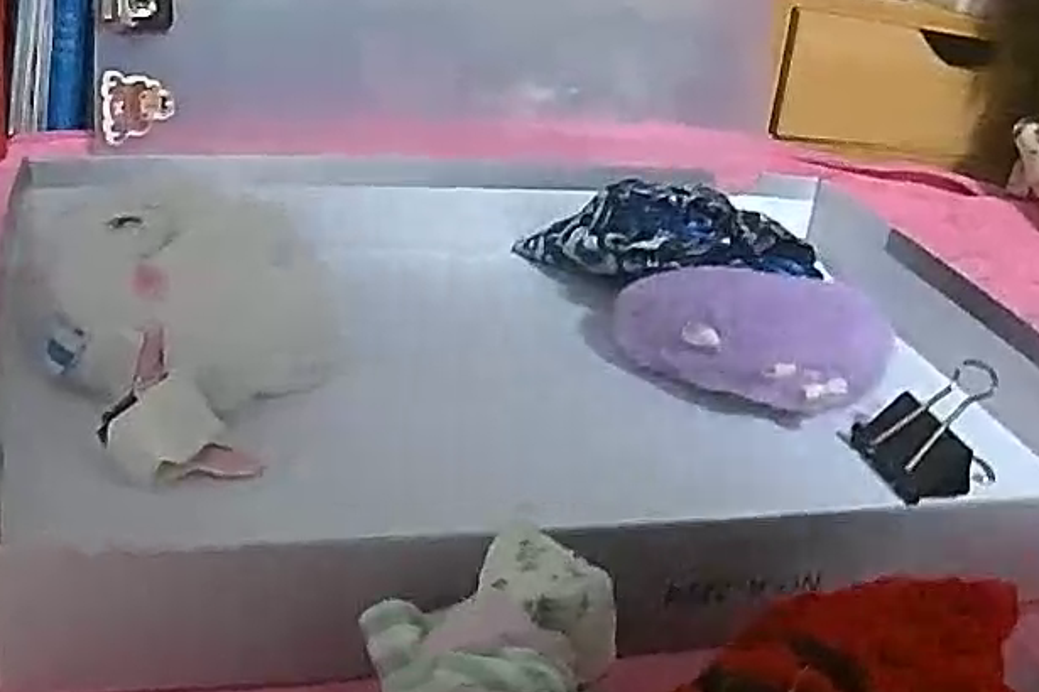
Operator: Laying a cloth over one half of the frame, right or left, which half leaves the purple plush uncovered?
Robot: Left
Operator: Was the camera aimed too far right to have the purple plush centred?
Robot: No
